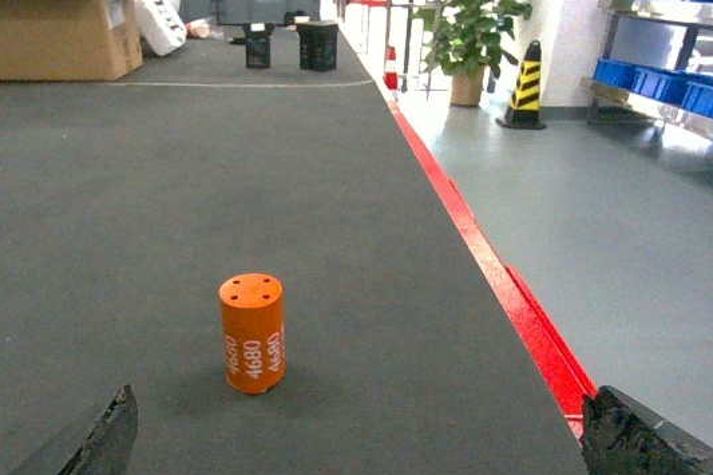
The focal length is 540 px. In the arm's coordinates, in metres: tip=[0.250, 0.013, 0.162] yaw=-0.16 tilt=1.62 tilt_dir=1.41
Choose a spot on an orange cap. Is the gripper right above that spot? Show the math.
Orange cap: pixel (253, 333)
Where the gripper would land: below the image
Gap right in the image: about -0.052 m
Gap up in the image: about 0.231 m
Image right, in the arm's axes = (cos(yaw), sin(yaw)) = (cos(-0.16), sin(-0.16)) = (0.987, -0.159)
Image up, in the arm's axes = (-sin(yaw), cos(yaw)) = (0.159, 0.987)
Move = gap right * image right + gap up * image up = -0.052 * (0.987, -0.159) + 0.231 * (0.159, 0.987) = (-0.015, 0.236) m
Goal = tip + move = (0.250, 0.013) + (-0.015, 0.236) = (0.235, 0.249) m
Distance to move = sqrt((-0.015)^2 + 0.236^2) = 0.236 m
Lined up (within 0.02 m)? 0.236 >= 0.02, so no
